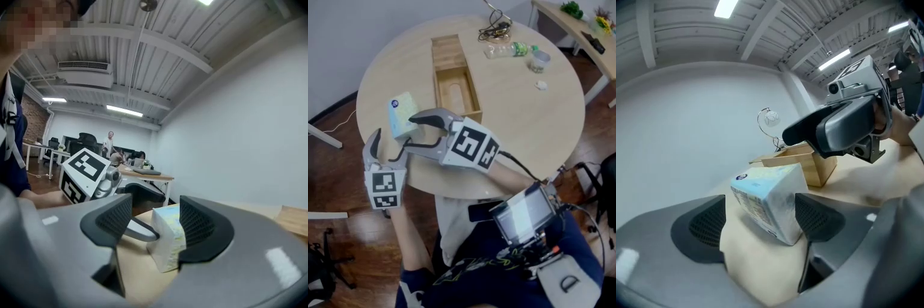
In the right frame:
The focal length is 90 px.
### How far apart, point to point, are the tilted pack at x=766, y=198 and the spot at x=684, y=116 (cm)? Digits only.
136.4

### Please tell me the depth of the tilted pack at x=766, y=198 as seen from the camera. Measure in cm. Digits only.
8.7

### Between the spot at x=701, y=226 and the spot at x=684, y=116, which is further from where the shot was taken?
spot at x=684, y=116

### Is the camera more than 240 cm away from the spot at x=705, y=116? Reply YES or NO.
NO

### What distance separates the spot at x=688, y=159 from the camera (cm)? Digits only.
81.2

### How far is the spot at x=704, y=121 from where the picture was taken (cm)? Digits only.
95.9

### The spot at x=789, y=108 is how far from the camera (cm)? Digits only.
215.8

### From this vantage point, how far off is the spot at x=768, y=142 (cm)? Digits only.
157.1

